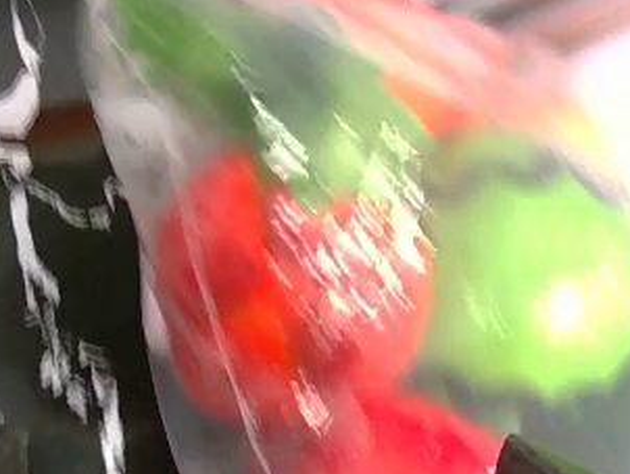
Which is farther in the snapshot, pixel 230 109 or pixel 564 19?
pixel 564 19

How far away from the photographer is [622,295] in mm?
215

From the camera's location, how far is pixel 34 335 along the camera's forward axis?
0.607ft

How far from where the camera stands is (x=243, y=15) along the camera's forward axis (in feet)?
0.510

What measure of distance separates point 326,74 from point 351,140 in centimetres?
1.4

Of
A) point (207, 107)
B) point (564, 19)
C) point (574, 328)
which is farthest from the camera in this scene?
point (564, 19)

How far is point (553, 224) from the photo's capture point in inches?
8.01

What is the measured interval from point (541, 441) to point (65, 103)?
0.473 feet

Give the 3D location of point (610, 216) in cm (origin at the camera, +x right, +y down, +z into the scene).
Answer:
(7.5, -0.5, 21.5)

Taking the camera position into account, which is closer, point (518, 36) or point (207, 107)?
point (207, 107)

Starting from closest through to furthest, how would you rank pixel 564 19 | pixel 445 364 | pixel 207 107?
pixel 207 107 → pixel 445 364 → pixel 564 19

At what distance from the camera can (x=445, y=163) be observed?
7.35 inches

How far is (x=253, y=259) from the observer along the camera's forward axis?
15.7 cm

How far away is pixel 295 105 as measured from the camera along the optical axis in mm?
159

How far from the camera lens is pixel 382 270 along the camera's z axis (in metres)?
0.170

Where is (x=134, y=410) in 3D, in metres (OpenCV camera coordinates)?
(-0.045, 0.043, 0.198)

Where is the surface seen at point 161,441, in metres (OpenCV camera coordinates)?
(-0.039, 0.052, 0.201)

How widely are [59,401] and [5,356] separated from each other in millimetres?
17

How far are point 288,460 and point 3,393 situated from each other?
0.067 meters

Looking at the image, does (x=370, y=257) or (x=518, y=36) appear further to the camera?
(x=518, y=36)

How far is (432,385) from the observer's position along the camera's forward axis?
17.9 centimetres

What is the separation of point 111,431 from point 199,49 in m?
0.095

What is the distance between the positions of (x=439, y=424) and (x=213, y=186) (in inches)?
2.84
